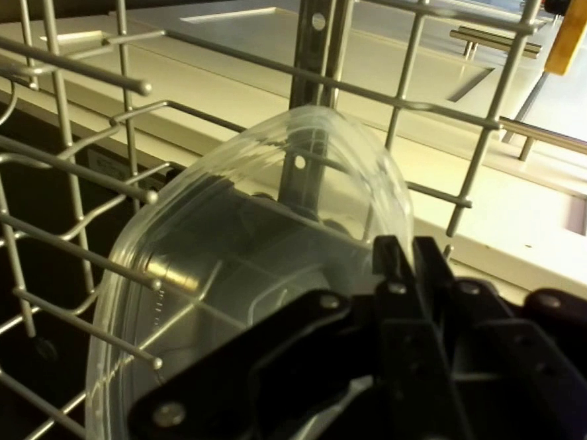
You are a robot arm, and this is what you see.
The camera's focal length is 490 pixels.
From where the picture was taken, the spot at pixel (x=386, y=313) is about 11 centimetres away.
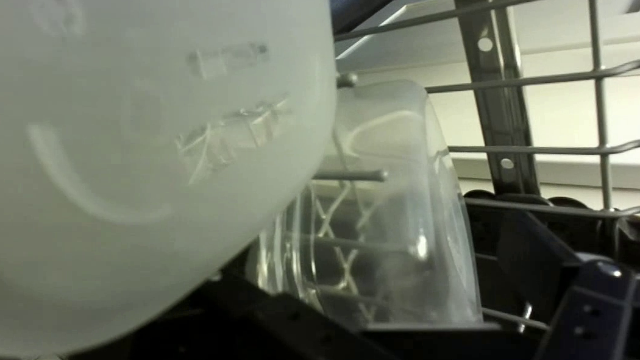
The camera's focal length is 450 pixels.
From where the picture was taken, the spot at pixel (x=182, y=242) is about 9 centimetres away.
